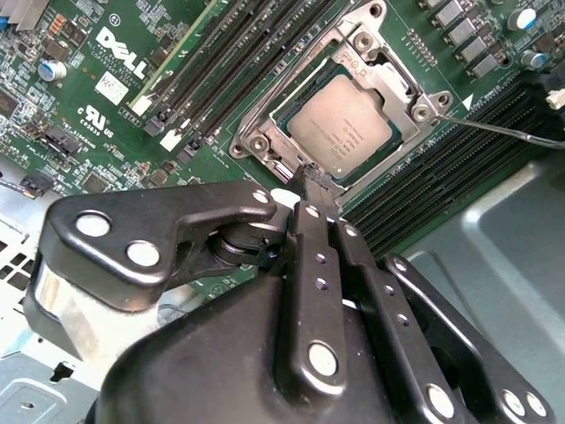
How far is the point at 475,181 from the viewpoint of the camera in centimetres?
19.6

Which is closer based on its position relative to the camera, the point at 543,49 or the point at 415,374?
the point at 415,374

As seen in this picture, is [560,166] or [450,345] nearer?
[450,345]

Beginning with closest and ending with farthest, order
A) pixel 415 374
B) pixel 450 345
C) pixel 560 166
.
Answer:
pixel 415 374, pixel 450 345, pixel 560 166

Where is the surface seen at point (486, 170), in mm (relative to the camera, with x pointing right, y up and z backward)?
(114, 22, -193)

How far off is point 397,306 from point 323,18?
13.2 cm

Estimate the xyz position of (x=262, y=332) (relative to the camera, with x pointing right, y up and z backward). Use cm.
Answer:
(-0.4, -2.5, -7.2)

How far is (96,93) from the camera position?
0.18 metres

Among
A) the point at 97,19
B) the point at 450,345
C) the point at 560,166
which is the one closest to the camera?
the point at 450,345

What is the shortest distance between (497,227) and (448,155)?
0.05m

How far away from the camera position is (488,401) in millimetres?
80

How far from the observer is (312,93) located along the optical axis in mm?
170

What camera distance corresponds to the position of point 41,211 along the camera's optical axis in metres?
0.23

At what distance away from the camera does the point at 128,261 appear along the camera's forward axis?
0.07 metres

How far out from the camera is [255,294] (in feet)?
0.27

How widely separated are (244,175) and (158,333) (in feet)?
0.46

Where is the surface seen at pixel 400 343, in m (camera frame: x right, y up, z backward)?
(0.026, -0.029, -0.076)

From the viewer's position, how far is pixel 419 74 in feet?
0.56

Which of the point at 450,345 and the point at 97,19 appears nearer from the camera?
the point at 450,345

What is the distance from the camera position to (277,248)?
118mm

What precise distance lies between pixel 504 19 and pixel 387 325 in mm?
159

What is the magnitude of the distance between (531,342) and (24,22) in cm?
25.3

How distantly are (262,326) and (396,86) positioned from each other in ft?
0.45
